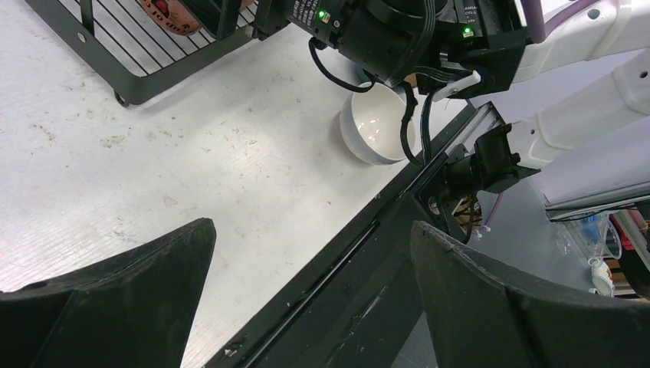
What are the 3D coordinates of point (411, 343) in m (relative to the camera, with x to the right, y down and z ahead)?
(0.118, 0.208, 0.444)

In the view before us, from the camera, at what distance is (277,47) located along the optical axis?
1.564ft

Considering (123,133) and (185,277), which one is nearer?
(185,277)

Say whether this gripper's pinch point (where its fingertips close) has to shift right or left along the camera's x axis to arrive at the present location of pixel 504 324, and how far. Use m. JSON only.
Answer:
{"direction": "right", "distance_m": 0.044}

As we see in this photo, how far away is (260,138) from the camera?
0.41 meters

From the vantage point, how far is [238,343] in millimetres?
331

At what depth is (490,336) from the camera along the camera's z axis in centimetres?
7.6

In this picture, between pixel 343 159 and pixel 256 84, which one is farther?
pixel 343 159

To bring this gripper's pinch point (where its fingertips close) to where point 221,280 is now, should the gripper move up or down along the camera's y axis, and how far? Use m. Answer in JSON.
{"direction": "down", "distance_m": 0.078}

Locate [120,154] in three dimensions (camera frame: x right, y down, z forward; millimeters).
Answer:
(-199, -33, 323)

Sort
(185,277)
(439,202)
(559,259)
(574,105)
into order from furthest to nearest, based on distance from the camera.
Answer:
(559,259) > (439,202) > (574,105) > (185,277)

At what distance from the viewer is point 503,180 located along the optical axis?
483 mm

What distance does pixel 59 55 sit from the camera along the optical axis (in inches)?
12.59

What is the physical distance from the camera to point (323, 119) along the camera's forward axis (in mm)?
480

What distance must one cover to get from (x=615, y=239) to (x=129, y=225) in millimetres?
1245

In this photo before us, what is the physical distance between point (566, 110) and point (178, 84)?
0.46 meters

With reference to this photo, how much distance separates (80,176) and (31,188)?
0.04m

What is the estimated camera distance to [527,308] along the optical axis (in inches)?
2.46

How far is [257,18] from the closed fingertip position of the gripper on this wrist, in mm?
191

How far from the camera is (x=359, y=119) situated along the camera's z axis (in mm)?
491

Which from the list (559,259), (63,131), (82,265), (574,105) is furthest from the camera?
(559,259)

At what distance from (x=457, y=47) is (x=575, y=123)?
0.818 ft

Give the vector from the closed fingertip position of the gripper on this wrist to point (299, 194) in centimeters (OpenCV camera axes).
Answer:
(-2.5, -0.9, 27.1)

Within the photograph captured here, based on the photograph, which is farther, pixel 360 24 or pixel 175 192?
pixel 175 192

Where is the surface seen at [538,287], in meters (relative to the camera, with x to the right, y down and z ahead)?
(0.049, 0.023, 0.075)

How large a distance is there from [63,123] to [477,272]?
366 mm

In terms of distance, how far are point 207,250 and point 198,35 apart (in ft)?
1.19
